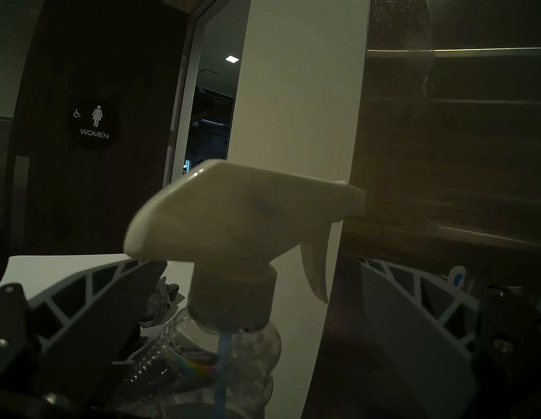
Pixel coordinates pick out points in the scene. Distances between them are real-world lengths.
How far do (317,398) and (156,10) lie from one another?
79.18 inches

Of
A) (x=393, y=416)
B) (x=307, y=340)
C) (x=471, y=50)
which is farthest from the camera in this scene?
(x=307, y=340)

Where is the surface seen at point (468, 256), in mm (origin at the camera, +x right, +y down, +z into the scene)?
(109, 27, 133)

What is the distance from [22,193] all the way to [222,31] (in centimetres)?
224.0

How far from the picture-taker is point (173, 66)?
1555 millimetres

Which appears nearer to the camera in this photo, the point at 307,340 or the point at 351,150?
the point at 351,150

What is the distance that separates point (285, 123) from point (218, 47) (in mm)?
2913

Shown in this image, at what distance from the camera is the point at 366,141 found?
0.604 feet

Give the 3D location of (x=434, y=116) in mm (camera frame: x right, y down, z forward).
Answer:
(102, -56, 147)

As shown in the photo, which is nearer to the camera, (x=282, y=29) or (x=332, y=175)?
(x=332, y=175)

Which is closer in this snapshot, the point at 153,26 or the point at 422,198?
the point at 422,198

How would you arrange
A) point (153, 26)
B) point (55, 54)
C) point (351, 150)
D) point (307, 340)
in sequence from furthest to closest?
1. point (153, 26)
2. point (55, 54)
3. point (307, 340)
4. point (351, 150)

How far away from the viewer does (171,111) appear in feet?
5.291

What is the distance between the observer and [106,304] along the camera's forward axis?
0.230ft

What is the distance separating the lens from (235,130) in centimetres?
43.9

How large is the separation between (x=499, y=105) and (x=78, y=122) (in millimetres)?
1710

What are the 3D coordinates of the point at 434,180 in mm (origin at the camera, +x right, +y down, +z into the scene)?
(98, -17, 148)

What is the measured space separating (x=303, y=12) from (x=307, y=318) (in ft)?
1.277

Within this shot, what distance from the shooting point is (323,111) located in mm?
283

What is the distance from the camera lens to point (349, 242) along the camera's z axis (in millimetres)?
193

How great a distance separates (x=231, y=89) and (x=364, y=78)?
4.109 m

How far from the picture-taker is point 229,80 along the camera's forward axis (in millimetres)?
3512

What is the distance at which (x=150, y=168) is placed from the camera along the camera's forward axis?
5.228ft
